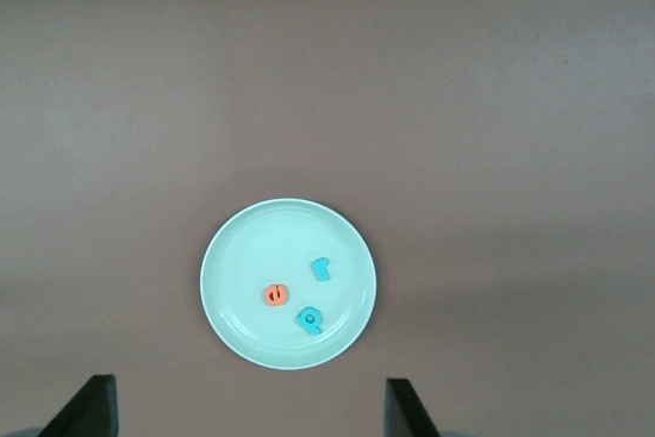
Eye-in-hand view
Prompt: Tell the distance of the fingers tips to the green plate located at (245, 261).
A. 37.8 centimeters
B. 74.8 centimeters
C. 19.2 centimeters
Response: A.

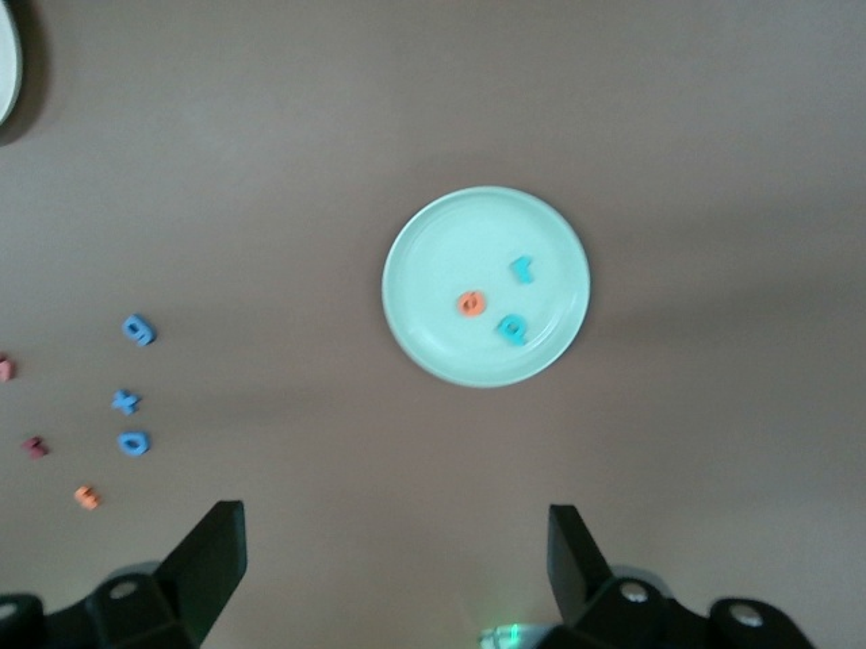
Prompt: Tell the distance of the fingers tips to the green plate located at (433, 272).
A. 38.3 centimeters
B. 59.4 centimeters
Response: A.

